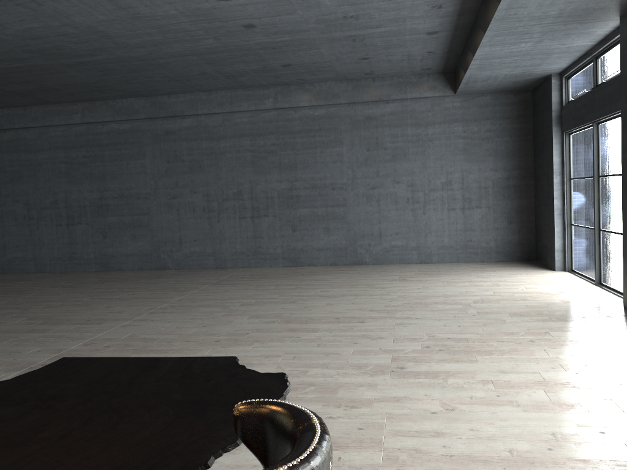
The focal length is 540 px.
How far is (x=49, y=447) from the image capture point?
1.68m

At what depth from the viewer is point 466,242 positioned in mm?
12489

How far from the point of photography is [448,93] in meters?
12.2

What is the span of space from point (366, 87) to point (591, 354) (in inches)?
337

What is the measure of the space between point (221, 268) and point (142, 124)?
4.13 metres

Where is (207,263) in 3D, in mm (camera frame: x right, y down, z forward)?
(-2659, 850, 13591)

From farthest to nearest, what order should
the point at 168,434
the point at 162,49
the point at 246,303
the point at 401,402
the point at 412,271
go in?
the point at 412,271 → the point at 162,49 → the point at 246,303 → the point at 401,402 → the point at 168,434

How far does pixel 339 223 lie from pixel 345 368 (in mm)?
7855

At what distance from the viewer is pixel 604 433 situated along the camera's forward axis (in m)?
3.61

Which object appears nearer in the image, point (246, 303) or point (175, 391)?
point (175, 391)

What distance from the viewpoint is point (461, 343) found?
5925 millimetres

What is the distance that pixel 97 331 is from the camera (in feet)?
23.8

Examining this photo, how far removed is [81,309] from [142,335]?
253 cm

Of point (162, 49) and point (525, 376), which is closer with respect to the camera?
point (525, 376)

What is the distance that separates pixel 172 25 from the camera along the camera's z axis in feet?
26.7

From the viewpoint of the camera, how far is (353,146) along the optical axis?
1278cm

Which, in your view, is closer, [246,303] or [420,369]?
[420,369]

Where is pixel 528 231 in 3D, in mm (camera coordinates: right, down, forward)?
(4851, 48, 12238)

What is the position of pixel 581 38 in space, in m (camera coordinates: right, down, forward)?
(3.97, -2.82, 8.02)

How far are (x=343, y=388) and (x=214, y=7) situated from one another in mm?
5494

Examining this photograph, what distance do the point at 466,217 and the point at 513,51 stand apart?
4.67 meters

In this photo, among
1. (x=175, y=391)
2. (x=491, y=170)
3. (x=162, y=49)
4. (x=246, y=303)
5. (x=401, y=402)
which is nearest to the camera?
(x=175, y=391)

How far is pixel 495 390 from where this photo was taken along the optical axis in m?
4.47
